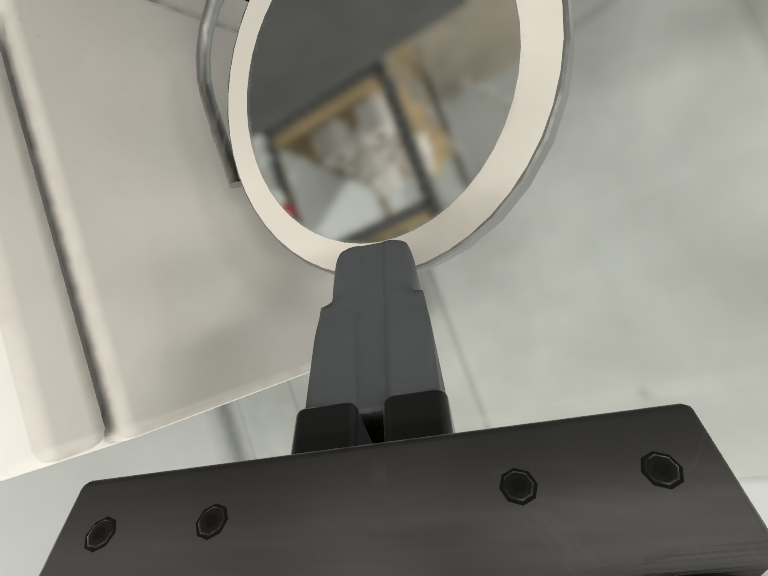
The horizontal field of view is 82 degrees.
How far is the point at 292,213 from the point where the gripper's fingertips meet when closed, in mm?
102

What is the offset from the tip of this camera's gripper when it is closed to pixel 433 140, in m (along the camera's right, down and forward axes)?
(0.019, -0.060, 0.043)

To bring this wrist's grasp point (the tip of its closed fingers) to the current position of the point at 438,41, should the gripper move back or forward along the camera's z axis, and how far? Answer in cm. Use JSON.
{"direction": "forward", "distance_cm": 3.9}

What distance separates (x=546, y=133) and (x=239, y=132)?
0.15 m

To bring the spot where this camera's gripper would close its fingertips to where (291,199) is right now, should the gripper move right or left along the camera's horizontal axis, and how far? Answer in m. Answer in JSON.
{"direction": "left", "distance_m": 0.045}

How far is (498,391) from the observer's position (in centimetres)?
44.2

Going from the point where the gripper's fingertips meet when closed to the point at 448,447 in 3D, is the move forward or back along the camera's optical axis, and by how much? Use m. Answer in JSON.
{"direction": "back", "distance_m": 0.067}

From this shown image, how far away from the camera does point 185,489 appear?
68 mm

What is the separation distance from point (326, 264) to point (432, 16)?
0.362ft

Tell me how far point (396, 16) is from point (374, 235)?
0.09 m

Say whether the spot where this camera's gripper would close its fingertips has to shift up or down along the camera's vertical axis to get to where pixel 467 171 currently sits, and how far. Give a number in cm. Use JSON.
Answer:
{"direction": "up", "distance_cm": 4.6}

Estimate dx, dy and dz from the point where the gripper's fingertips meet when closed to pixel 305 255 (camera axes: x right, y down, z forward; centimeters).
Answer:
(-3.8, -1.7, 8.1)

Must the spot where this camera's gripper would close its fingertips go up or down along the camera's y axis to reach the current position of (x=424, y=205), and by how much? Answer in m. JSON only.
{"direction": "up", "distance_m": 0.035}

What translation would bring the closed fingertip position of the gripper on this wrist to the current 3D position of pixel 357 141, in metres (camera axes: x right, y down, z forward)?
(-0.012, -0.065, 0.061)

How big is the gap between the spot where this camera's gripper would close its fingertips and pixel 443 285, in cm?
33.9

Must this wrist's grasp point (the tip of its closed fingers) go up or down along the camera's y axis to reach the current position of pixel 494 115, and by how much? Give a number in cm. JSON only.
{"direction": "up", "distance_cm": 6.5}

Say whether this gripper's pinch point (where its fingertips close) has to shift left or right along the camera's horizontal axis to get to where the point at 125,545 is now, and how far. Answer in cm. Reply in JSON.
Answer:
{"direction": "left", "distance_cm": 3.8}

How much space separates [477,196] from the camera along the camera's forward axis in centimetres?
16.8

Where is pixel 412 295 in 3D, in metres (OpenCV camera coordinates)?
(0.006, 0.002, 0.100)

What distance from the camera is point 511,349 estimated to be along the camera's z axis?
42.7 cm
